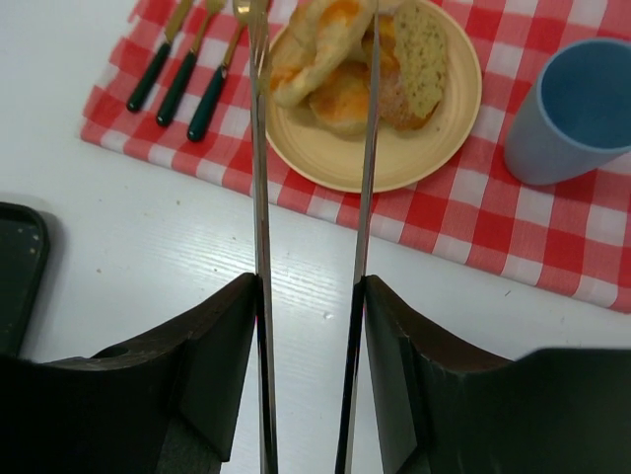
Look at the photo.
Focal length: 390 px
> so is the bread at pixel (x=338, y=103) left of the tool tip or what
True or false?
False.
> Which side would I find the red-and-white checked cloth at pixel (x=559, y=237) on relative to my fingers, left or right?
Right.
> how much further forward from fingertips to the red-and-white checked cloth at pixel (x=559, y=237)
122 millimetres.
